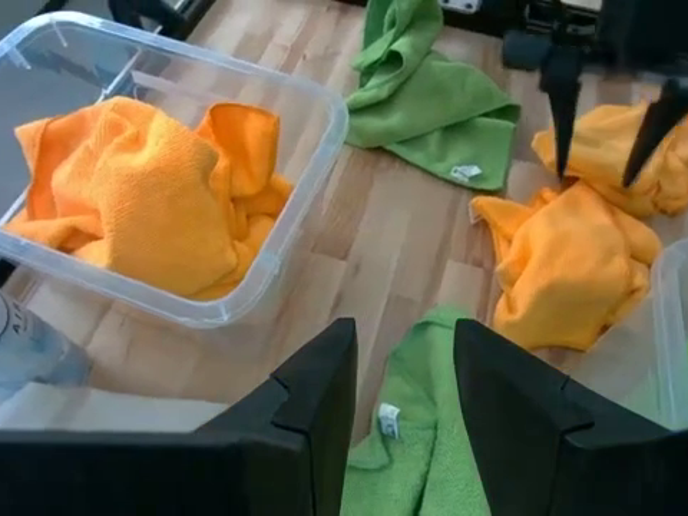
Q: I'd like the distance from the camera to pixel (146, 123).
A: Somewhere near 31.0 cm.
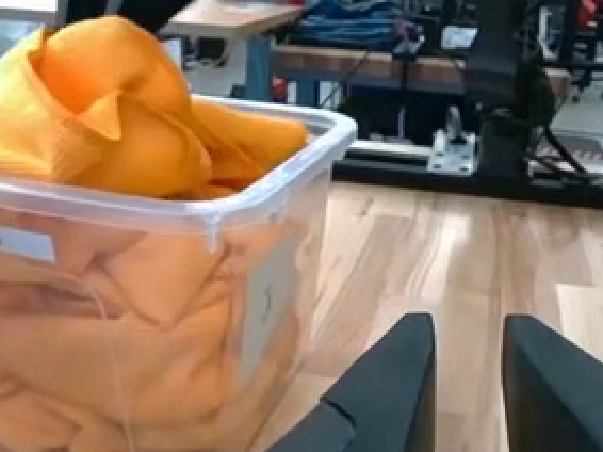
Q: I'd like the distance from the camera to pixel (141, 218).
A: Somewhere near 25.3 cm.
